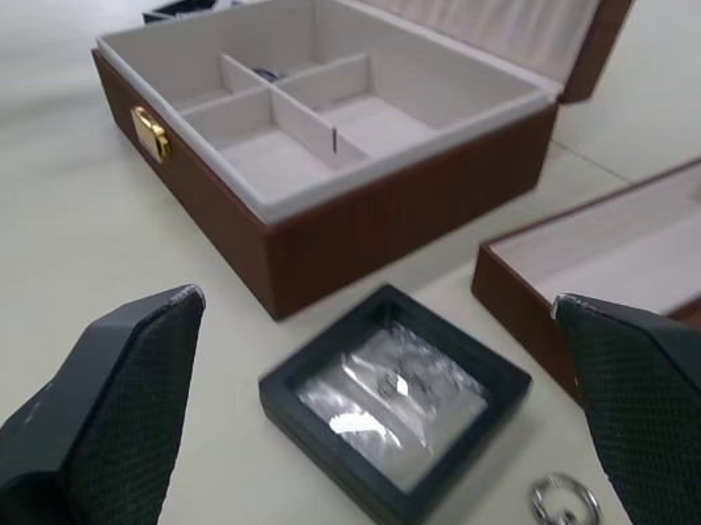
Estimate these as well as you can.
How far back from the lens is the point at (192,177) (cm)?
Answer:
23.8
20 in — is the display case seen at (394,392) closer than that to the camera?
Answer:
Yes
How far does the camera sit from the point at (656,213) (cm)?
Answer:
25.2
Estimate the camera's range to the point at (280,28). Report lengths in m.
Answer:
0.377
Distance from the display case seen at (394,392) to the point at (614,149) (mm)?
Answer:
228
